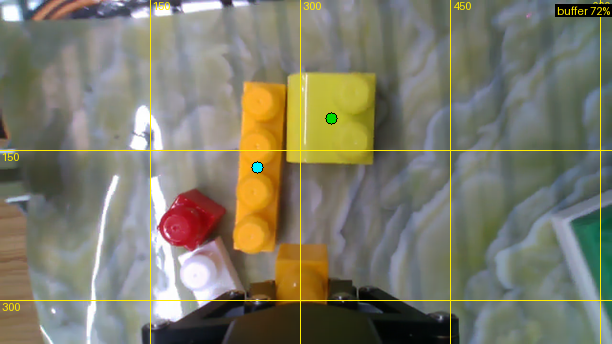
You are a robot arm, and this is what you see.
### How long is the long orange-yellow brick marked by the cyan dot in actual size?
About 11.9 cm.

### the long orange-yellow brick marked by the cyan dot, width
About 3.1 cm.

